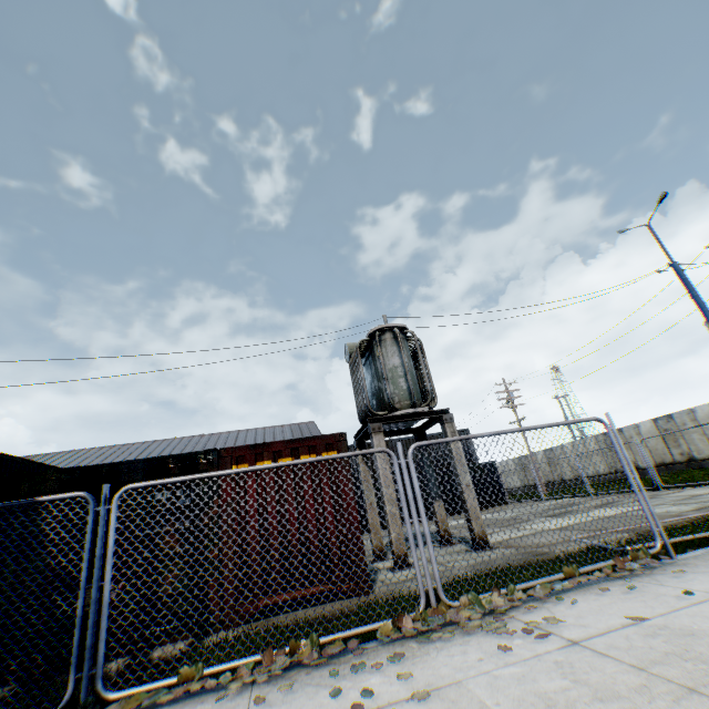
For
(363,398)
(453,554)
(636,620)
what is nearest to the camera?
(636,620)

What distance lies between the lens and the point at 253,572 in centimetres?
633

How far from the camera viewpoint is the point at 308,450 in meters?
7.40

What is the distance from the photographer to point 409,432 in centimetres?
1210

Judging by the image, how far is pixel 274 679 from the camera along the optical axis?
12.0ft

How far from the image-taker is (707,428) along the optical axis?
67.1 feet

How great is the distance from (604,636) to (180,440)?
62.9m

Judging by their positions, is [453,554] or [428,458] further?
[428,458]

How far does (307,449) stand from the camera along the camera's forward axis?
7406 mm

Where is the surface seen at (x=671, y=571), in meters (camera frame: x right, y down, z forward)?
(3.99, 2.73, 4.46)

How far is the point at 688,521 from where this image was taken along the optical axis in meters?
7.92

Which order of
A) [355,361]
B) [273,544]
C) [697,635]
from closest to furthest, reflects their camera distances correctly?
1. [697,635]
2. [273,544]
3. [355,361]

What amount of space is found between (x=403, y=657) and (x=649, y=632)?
7.45 ft

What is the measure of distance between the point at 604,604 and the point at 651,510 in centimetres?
230

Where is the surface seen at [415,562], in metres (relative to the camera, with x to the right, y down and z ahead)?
(0.79, 2.66, 4.54)

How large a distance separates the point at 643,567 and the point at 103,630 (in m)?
6.64

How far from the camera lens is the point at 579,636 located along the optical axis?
335 centimetres

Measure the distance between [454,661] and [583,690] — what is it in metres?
1.15

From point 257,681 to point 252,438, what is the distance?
5497 centimetres

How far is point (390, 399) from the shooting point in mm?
9961

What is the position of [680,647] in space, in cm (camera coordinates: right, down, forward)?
(262, 235, 284)

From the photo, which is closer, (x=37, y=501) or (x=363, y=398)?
(x=37, y=501)
